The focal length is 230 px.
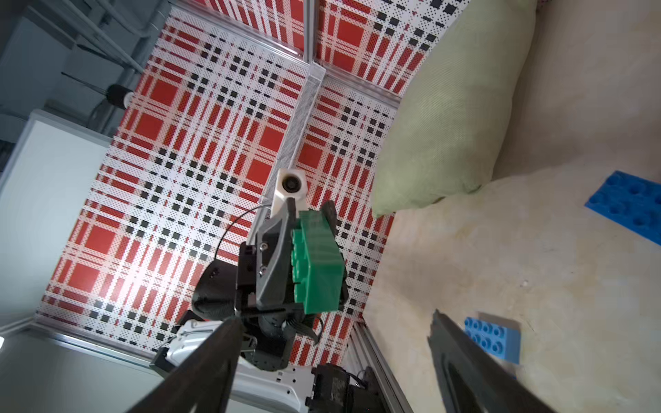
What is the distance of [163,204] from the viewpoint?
2.432ft

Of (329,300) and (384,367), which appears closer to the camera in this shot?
(329,300)

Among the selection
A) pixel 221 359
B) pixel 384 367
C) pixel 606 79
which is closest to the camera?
pixel 221 359

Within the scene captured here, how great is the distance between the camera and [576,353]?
21.4 centimetres

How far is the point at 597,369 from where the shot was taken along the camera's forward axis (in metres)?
0.198

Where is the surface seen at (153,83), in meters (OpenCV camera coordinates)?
(-0.586, -0.364, 0.750)

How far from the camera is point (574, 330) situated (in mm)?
221

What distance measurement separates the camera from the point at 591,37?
1.014 ft

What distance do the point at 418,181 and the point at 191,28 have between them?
889mm

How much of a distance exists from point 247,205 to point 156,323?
1.444ft

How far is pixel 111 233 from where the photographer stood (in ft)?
2.350

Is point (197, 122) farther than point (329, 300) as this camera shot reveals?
Yes

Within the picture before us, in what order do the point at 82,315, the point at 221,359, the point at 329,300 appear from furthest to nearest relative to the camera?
the point at 82,315 > the point at 329,300 > the point at 221,359

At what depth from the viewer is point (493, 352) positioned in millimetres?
271

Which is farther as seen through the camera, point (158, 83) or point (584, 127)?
point (158, 83)

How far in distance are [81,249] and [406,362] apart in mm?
957

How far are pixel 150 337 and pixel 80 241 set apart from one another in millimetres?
346

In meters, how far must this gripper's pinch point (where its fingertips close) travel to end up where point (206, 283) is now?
0.235

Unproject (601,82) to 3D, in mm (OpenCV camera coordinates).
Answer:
(322, -135, 276)

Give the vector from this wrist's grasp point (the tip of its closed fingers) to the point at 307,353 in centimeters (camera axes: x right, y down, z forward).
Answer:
(-8.5, 42.5, 68.7)

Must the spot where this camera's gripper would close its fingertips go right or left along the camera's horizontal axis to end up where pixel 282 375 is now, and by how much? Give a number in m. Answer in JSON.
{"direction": "left", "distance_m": 0.097}

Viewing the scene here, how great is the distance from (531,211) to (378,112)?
2.133 feet

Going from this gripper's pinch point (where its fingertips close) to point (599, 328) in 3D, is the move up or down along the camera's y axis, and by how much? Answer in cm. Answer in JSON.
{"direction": "down", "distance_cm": 5.4}

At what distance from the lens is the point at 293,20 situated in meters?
0.683

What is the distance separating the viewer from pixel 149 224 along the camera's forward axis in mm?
733

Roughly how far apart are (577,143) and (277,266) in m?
0.371

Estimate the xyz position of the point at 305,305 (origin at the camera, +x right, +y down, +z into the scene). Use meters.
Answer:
(-0.016, 0.058, 0.140)
